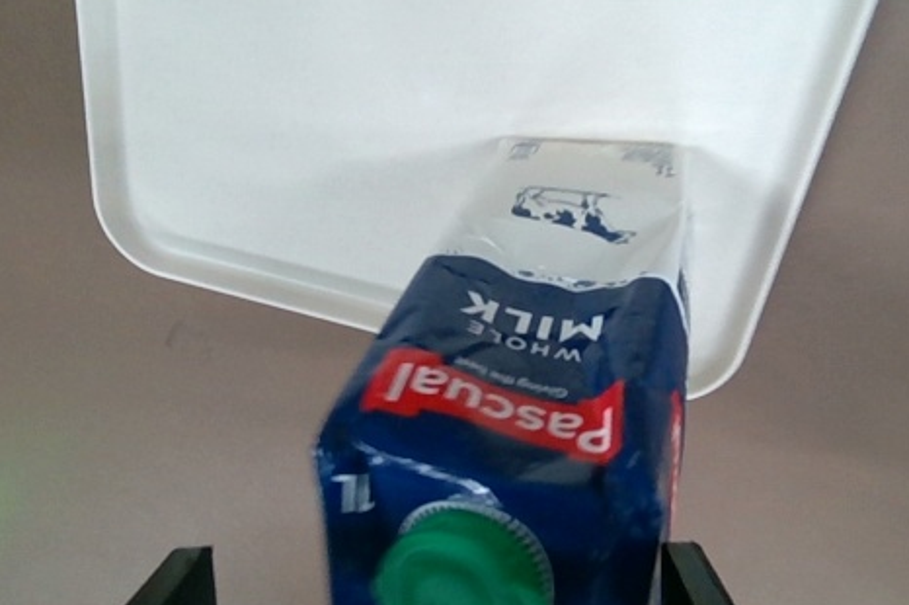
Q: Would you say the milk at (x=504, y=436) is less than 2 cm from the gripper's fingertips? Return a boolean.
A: false
